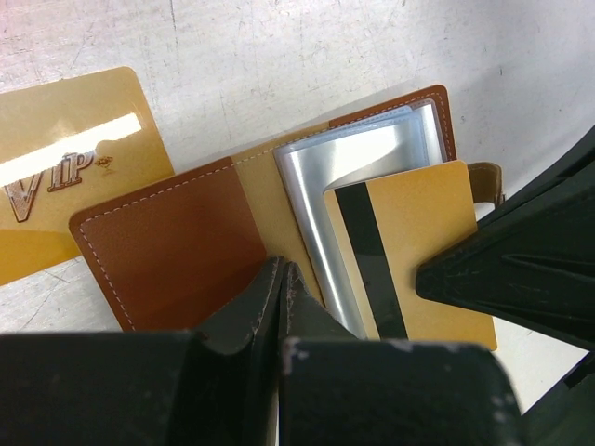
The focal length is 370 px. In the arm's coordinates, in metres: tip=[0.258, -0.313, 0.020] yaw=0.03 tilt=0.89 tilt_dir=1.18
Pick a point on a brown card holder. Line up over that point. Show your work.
Brown card holder: at (174, 246)
Spot straight below the gripper: (277, 266)
Error right in the picture ≈ -0.043 m
Error up in the picture ≈ 0.012 m
Picture right, in the arm's axes = (cos(yaw), sin(yaw)) = (cos(0.03), sin(0.03)) = (1.000, 0.030)
Picture up, in the arm's axes = (-sin(yaw), cos(yaw)) = (-0.030, 1.000)
Move = error right × picture right + error up × picture up = -0.043 × (1.000, 0.030) + 0.012 × (-0.030, 1.000) = (-0.043, 0.011) m
Goal = tip + move = (0.258, -0.313) + (-0.043, 0.011) = (0.215, -0.302) m
Distance to move = √((-0.043)² + 0.011²) = 0.044 m
Already lined up (within 0.02 m)? 0.044 ≥ 0.02, so no
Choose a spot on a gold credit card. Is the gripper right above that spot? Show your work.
Gold credit card: at (81, 144)
Spot straight below the gripper: (277, 266)
Error right in the picture ≈ -0.071 m
Error up in the picture ≈ 0.047 m
Picture right, in the arm's axes = (cos(yaw), sin(yaw)) = (cos(0.03), sin(0.03)) = (1.000, 0.030)
Picture up, in the arm's axes = (-sin(yaw), cos(yaw)) = (-0.030, 1.000)
Move = error right × picture right + error up × picture up = -0.071 × (1.000, 0.030) + 0.047 × (-0.030, 1.000) = (-0.072, 0.045) m
Goal = tip + move = (0.258, -0.313) + (-0.072, 0.045) = (0.186, -0.268) m
Distance to move = √((-0.072)² + 0.045²) = 0.085 m
Lined up (within 0.02 m)? 0.085 ≥ 0.02, so no
